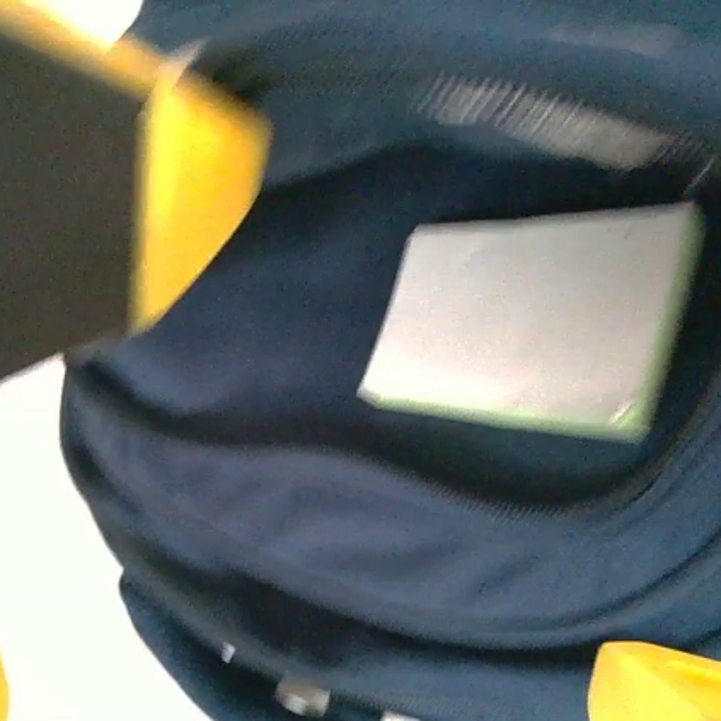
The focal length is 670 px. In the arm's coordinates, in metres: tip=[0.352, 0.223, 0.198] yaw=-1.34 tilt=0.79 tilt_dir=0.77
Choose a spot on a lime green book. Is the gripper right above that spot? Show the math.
Lime green book: at (534, 323)
Going straight down, the gripper lands at: (468, 605)
Gap right in the image: about 0.023 m
Gap up in the image: about 0.072 m
Image right, in the arm's axes = (cos(yaw), sin(yaw)) = (cos(-1.34), sin(-1.34)) = (0.229, -0.973)
Image up, in the arm's axes = (-sin(yaw), cos(yaw)) = (0.973, 0.229)
Move = gap right * image right + gap up * image up = 0.023 * (0.229, -0.973) + 0.072 * (0.973, 0.229) = (0.075, -0.006) m
Goal = tip + move = (0.352, 0.223) + (0.075, -0.006) = (0.427, 0.217) m
Length of the move = sqrt(0.075^2 + (-0.006)^2) = 0.075 m
Lined up (within 0.02 m)? 0.075 >= 0.02, so no
